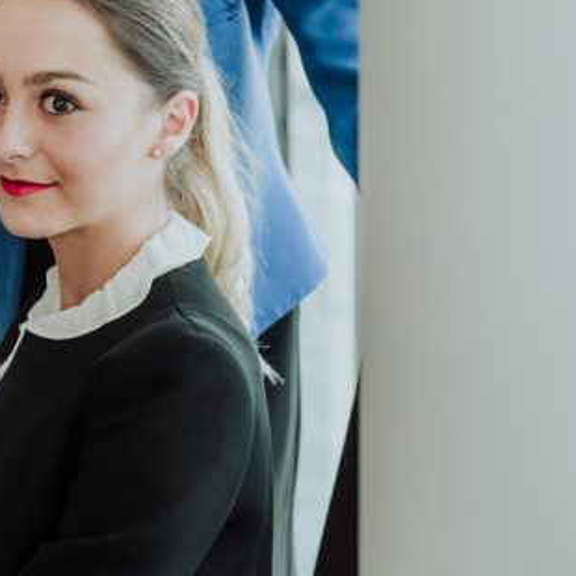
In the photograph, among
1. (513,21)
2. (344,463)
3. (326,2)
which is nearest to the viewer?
(513,21)

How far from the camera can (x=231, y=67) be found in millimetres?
1472

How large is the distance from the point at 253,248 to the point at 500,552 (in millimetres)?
946

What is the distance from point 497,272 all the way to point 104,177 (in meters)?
0.65

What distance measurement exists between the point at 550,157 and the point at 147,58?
0.71 meters

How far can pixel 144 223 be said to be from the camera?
121 cm

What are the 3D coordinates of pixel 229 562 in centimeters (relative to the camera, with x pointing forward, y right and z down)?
(107, -4, 17)

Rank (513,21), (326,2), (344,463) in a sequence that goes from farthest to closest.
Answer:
1. (326,2)
2. (344,463)
3. (513,21)

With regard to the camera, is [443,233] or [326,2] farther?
[326,2]

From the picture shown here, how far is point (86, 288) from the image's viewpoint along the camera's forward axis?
47.2 inches

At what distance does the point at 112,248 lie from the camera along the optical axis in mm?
1196

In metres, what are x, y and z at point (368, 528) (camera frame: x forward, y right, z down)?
(0.64, 0.03, 0.09)

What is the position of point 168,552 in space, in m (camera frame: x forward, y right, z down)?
(1.00, -0.07, 0.15)

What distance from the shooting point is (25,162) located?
1.18 metres

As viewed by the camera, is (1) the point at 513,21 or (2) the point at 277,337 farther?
(2) the point at 277,337

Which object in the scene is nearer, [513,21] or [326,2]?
[513,21]

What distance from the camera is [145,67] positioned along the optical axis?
122cm

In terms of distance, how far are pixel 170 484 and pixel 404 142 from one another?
47 centimetres

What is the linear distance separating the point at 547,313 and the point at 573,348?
14 millimetres

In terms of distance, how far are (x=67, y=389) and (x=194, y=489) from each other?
5.5 inches

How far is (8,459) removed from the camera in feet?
3.64

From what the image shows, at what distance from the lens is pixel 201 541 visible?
101cm

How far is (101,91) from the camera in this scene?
120cm
